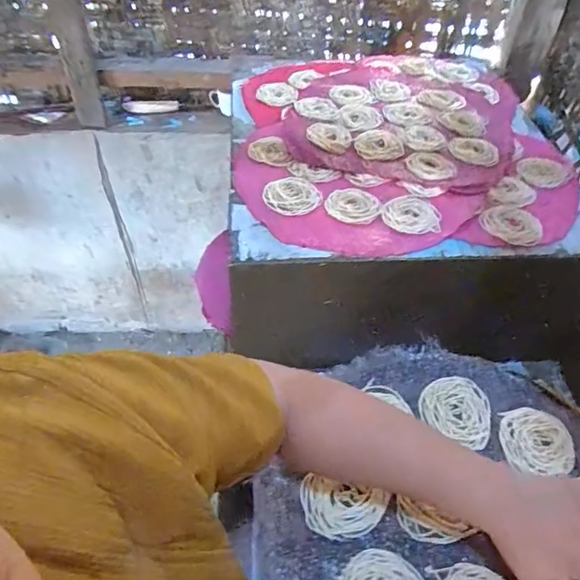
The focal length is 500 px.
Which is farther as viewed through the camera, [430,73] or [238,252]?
[430,73]

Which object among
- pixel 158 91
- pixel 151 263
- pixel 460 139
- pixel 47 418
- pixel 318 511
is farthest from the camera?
pixel 151 263

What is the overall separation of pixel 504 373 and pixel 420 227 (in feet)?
0.725

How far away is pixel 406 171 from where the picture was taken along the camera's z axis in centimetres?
74.0

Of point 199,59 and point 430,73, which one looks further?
point 199,59

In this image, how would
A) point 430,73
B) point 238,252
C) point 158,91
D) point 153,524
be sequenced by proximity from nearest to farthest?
point 153,524
point 238,252
point 430,73
point 158,91

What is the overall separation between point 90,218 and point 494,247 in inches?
44.55

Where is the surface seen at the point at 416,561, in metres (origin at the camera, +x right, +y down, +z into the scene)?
(0.107, 0.230, 0.421)

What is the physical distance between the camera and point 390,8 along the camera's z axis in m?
1.170

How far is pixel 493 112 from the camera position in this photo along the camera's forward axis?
0.883 m

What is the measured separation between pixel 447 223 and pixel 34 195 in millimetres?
1134

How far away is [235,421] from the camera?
334mm

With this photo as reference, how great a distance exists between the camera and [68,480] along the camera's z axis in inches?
9.98

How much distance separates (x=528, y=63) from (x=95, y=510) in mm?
1307

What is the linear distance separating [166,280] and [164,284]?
0.016 metres

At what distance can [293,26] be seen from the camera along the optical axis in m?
1.197

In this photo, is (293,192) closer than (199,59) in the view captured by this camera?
Yes

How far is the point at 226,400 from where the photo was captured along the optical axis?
33.4 centimetres

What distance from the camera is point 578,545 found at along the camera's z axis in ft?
1.241

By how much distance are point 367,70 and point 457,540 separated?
84.3 cm

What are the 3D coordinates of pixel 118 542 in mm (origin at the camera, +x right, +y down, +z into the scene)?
(-91, 134, 265)

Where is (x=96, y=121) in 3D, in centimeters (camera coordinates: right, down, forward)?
(-45.4, -39.6, 118.0)

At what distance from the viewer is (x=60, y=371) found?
0.871 ft
